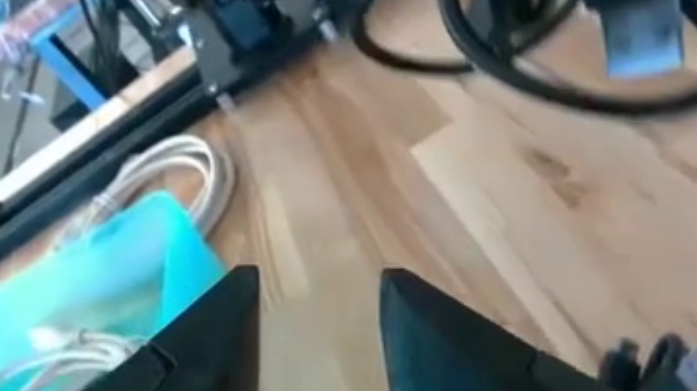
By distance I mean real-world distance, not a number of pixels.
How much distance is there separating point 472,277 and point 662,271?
8.1 centimetres

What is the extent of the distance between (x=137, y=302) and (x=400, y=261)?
0.193 metres

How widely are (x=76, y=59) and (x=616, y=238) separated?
1682 millimetres

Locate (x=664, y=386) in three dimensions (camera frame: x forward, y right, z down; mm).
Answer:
(231, 108, 66)

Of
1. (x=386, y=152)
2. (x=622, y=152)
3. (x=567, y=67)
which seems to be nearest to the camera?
(x=622, y=152)

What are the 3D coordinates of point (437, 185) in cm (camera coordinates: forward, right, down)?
(37.3, 4.9, -0.6)

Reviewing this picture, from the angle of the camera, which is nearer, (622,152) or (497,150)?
(622,152)

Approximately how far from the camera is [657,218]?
0.961ft

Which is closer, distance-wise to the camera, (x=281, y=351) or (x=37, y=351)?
(x=281, y=351)

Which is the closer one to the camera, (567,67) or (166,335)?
(166,335)

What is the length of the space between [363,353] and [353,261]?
0.062m

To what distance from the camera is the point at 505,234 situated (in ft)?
1.068

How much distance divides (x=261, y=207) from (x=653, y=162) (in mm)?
242

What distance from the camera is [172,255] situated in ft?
1.088

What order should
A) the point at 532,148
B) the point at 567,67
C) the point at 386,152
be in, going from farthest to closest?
1. the point at 386,152
2. the point at 567,67
3. the point at 532,148

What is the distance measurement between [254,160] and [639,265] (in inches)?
11.44

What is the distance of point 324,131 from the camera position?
0.468 m

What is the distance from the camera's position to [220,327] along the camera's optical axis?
7.9 centimetres

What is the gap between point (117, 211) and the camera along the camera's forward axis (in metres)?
0.529

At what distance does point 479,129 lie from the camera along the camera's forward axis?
1.271 feet

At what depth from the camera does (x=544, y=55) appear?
406mm

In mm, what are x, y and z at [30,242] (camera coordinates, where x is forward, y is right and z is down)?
(582, -312, 46)

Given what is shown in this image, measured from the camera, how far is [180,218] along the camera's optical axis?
0.363 m
